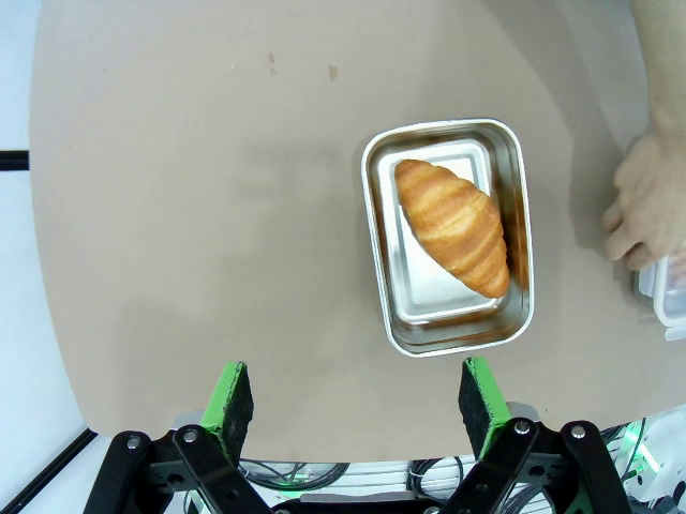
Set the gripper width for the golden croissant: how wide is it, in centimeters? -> 7
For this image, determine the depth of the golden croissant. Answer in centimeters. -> 29
